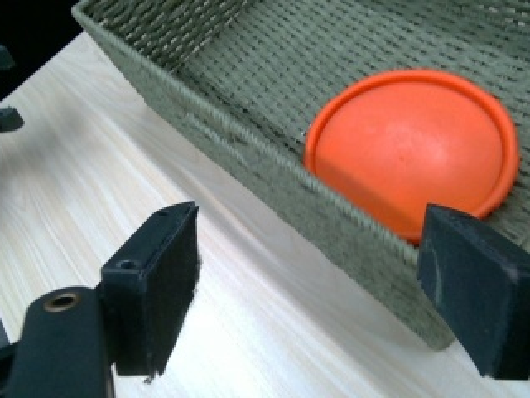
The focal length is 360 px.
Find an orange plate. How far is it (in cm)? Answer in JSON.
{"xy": [409, 150], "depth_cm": 27.0}
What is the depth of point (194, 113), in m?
0.24
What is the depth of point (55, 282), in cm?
34.2
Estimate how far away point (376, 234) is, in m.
0.15
